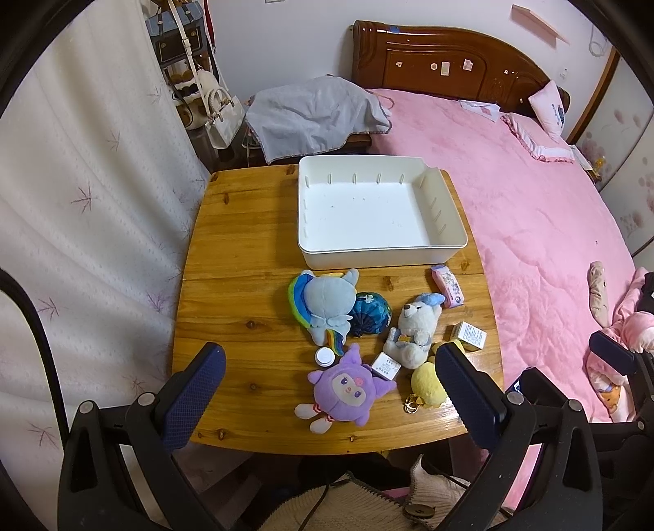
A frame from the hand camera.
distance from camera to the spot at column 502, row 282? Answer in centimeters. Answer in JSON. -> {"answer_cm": 60.2}
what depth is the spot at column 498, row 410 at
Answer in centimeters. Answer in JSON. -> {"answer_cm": 6.0}
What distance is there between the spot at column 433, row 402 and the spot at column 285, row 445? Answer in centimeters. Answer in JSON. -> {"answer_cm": 25.5}
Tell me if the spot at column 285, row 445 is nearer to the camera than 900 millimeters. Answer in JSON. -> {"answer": true}
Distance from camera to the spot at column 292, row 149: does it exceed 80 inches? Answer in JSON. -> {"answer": false}
